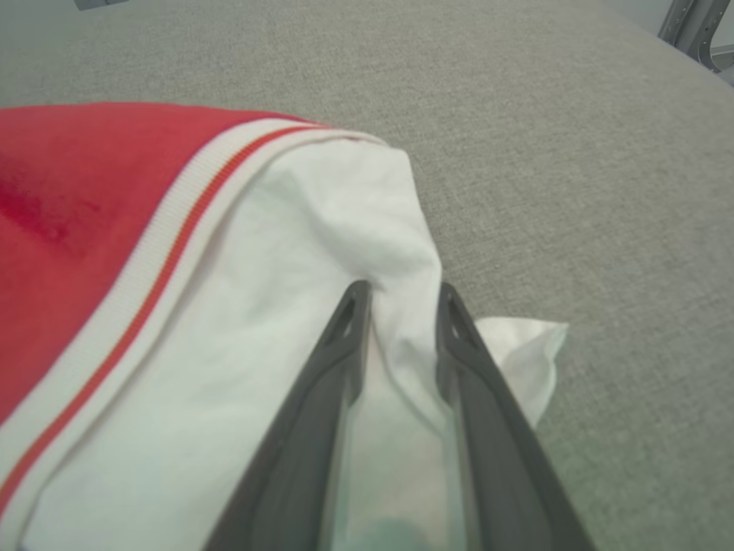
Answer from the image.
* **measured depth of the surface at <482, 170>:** 0.138 meters
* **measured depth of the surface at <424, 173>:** 0.138 meters
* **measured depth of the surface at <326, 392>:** 0.074 meters
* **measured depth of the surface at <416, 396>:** 0.093 meters
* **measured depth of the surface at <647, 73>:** 0.177 meters
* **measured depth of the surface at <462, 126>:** 0.153 meters
